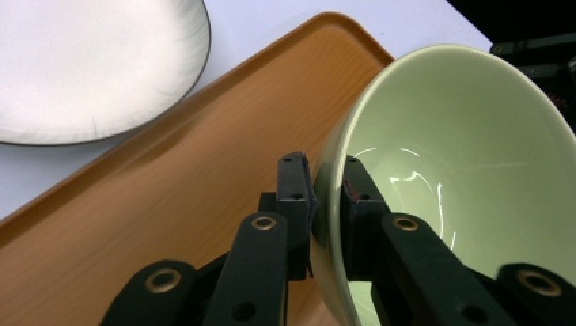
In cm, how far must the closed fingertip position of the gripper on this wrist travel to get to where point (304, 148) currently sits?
12.5

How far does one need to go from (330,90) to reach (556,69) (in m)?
0.16

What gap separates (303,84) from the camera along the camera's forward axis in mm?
257

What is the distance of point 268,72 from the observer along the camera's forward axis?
0.817ft

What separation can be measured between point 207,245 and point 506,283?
16.5 cm

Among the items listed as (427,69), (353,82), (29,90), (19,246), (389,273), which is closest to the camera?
(389,273)

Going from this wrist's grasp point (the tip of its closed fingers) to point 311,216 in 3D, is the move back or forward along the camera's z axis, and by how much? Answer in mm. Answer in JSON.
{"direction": "back", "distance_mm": 34}

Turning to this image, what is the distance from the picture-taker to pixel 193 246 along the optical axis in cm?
18.6

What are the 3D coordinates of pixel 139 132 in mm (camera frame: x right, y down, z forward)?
(-95, -20, 187)

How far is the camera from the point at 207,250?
0.616ft

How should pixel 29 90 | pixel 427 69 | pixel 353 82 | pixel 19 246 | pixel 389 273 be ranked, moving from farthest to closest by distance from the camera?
1. pixel 353 82
2. pixel 29 90
3. pixel 19 246
4. pixel 427 69
5. pixel 389 273

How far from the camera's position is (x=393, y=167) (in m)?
0.16

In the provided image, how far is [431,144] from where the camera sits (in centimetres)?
14.8

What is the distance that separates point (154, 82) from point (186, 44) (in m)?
0.04

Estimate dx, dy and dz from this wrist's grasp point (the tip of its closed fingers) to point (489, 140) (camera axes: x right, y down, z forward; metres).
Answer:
(0.078, -0.017, 0.014)

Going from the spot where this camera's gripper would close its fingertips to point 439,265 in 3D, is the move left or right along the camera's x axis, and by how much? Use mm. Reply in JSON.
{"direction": "right", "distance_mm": 19}

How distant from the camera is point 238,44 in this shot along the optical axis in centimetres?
25.2

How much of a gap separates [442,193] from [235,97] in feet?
0.52

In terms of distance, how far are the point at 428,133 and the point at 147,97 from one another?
0.584ft

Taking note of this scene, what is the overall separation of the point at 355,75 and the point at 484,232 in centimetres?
18.7

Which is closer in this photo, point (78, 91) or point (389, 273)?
point (389, 273)

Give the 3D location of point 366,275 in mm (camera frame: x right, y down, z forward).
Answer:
(21, 30, 78)

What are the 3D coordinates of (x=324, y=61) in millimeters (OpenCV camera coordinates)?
(33, -94, 274)

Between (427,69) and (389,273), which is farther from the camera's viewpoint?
(427,69)

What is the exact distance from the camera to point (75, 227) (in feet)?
0.55

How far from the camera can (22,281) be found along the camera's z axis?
15.2 cm
